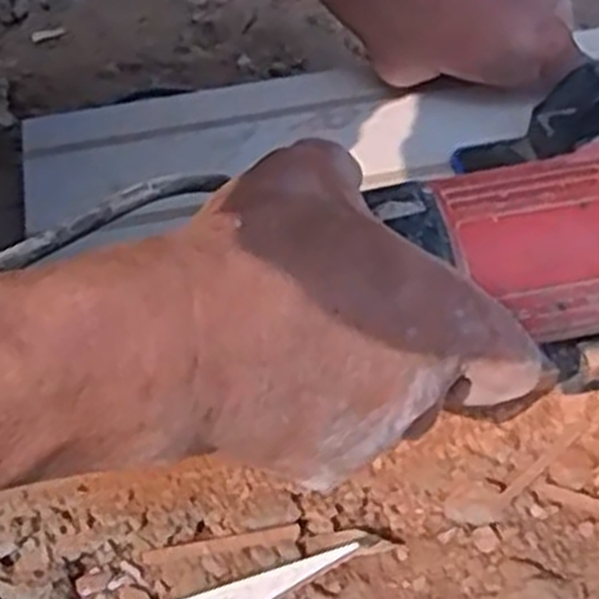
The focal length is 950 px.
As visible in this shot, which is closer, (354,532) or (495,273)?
(495,273)

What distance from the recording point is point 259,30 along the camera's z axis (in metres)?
0.75

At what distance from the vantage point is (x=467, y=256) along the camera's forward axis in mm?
299

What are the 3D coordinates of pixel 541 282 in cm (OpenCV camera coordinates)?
(7.6, -0.5, 30.1)

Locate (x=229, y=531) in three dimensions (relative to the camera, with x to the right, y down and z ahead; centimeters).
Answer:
(-3.3, 10.9, 43.5)

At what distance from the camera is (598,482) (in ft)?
1.48

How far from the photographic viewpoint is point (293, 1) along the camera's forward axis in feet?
2.57

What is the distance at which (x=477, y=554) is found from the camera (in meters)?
0.43

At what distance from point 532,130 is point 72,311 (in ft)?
0.93

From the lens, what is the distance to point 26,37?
2.594ft

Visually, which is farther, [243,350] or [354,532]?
[354,532]

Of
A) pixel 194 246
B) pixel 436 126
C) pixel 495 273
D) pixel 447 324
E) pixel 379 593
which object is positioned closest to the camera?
pixel 194 246

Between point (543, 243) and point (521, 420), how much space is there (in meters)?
0.18

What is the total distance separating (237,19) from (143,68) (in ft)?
0.30

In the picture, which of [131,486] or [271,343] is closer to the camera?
[271,343]

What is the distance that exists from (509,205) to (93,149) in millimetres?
242

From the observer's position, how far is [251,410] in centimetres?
24.6

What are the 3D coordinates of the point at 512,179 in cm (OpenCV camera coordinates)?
(6.9, -3.8, 31.4)

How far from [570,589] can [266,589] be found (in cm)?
13.3

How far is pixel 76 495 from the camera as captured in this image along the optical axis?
0.44 metres

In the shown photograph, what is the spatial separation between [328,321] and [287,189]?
41mm

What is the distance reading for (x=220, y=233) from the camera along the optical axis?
24.3 centimetres

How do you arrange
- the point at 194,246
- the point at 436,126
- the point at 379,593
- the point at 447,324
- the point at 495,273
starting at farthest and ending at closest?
the point at 436,126, the point at 379,593, the point at 495,273, the point at 447,324, the point at 194,246
